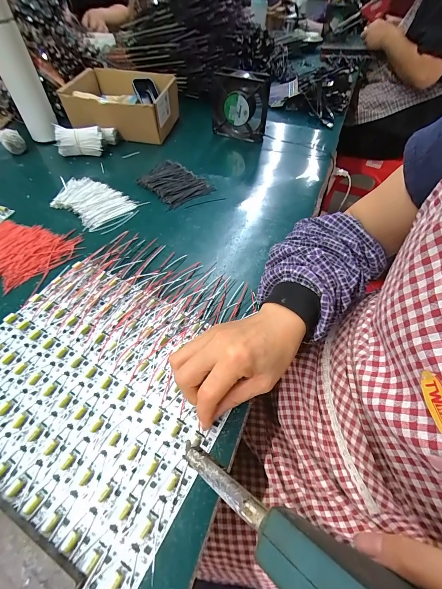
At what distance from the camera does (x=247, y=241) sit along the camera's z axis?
0.430 m

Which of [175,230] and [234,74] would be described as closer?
[175,230]

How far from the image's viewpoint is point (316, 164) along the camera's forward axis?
59.9 cm

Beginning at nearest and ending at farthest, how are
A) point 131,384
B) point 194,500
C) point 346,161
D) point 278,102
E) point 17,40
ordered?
point 194,500 → point 131,384 → point 17,40 → point 278,102 → point 346,161

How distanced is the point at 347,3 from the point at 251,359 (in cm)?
179.7

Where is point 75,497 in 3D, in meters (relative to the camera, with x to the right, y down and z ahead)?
(-0.123, 0.172, 0.229)

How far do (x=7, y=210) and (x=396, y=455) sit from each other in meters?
0.638

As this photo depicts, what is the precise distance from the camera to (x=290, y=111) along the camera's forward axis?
0.728 m

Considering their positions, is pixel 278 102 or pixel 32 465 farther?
pixel 278 102

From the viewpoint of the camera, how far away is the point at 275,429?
0.358 metres

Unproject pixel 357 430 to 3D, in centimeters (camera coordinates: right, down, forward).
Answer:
(14.1, 14.1, 27.9)

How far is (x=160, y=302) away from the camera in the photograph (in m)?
0.354

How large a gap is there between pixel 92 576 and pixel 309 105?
3.036 feet

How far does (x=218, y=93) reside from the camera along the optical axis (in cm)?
58.8

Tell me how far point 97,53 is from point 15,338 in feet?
2.753

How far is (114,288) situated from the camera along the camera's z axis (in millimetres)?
364

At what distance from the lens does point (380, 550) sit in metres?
0.157

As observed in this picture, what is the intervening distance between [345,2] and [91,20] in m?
1.304

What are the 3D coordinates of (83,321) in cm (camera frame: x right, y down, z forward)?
(-17.1, 3.4, 33.6)

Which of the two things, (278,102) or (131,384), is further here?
(278,102)

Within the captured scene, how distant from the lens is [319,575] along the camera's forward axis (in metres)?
0.121

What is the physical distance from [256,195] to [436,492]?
461 millimetres

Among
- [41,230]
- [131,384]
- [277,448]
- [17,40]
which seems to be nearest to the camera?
[131,384]
